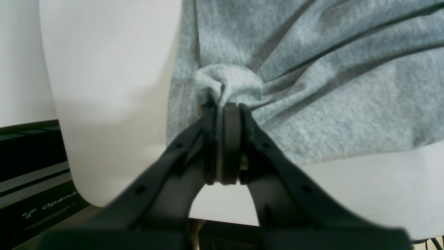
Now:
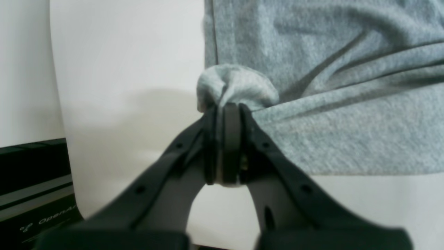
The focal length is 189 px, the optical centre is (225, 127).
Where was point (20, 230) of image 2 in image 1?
[23, 216]
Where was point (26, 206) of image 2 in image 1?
[27, 192]
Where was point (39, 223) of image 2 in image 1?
[43, 208]
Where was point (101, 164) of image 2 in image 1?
[93, 145]
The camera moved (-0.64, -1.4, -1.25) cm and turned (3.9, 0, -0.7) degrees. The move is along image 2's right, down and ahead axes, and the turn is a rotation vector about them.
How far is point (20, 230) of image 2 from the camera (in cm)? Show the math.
In image 1: (23, 216)
Lens distortion: too large to triangulate
Estimated depth ≈ 70.9 cm
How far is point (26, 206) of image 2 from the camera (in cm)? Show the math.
In image 1: (27, 192)
Lens distortion: too large to triangulate
Estimated depth ≈ 74.2 cm
